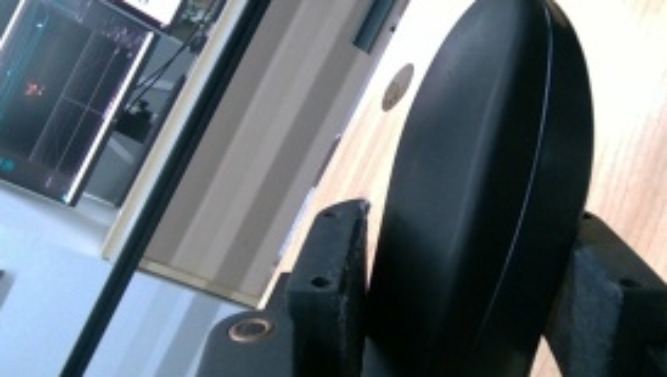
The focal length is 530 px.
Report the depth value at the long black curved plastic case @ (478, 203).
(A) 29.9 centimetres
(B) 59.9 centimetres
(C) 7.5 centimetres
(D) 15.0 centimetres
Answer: (C)
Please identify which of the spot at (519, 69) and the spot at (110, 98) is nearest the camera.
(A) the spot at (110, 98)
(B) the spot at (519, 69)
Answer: (B)
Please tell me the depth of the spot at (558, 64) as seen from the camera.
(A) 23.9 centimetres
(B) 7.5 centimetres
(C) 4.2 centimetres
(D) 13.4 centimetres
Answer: (B)
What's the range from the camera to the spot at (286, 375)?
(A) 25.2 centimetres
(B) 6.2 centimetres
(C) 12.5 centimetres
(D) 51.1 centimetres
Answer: (B)
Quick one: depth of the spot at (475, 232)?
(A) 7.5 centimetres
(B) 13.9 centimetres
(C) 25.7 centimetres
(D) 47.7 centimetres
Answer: (A)
